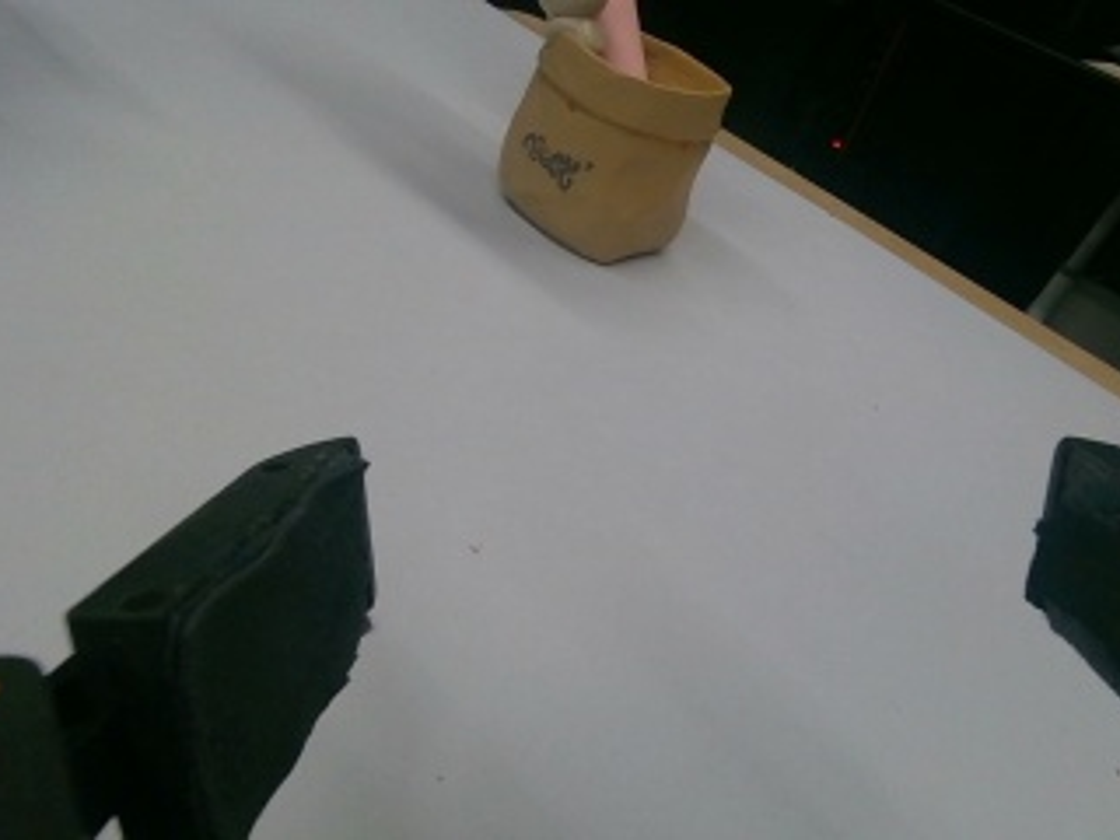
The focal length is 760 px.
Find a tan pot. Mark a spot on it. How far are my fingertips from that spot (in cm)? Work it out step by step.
Where the fingertips would meet: at (699, 464), depth: about 11.2 cm
Tan pot: at (610, 131), depth: about 29.0 cm
Ahead = object depth - fingertip depth = 29.0 - 11.2 = 17.8 cm
Right of the fingertips: about -2.0 cm
Down from the fingertips: about -11.6 cm
Straight-line distance = sqrt(ahead^2 + right^2 + down^2) = sqrt(17.8^2 + (-2.0)^2 + (-11.6)^2) = 21.3 cm
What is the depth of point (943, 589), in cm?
23.3
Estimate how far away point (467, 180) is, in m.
0.346
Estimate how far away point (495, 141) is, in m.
0.392
